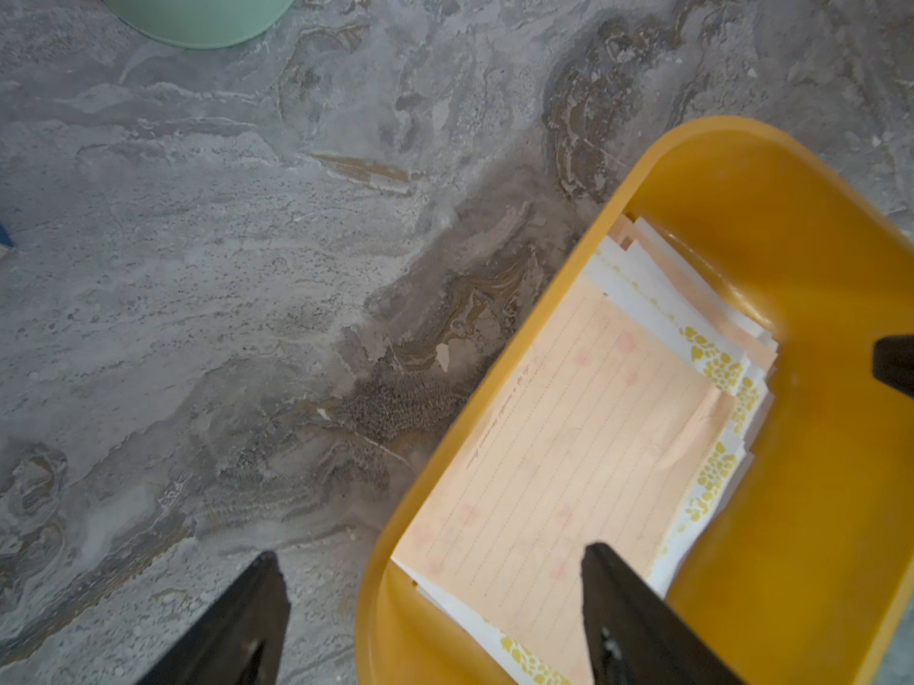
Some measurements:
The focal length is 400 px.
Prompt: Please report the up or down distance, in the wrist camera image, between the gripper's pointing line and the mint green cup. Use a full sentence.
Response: In the end effector frame, the vertical misalignment between the approach axis and the mint green cup is 12.8 cm up.

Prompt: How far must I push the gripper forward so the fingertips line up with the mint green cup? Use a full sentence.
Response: Ignoring sideways offset, the mint green cup is ahead of the fingertips along the approach axis by 14.9 cm.

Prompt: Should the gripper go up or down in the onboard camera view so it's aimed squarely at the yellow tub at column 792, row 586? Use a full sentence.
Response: To aim directly at the yellow tub, the end effector must shift, in its own camera frame, down.

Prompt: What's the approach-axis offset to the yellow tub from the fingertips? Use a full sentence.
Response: Ignoring sideways offset, the yellow tub is ahead of the fingertips along the approach axis by 4.2 cm.

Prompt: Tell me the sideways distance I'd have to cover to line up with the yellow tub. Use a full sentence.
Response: The TCP must translate sideways to align with the yellow tub, by 14.9 cm right.

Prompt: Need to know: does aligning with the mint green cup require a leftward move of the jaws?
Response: yes

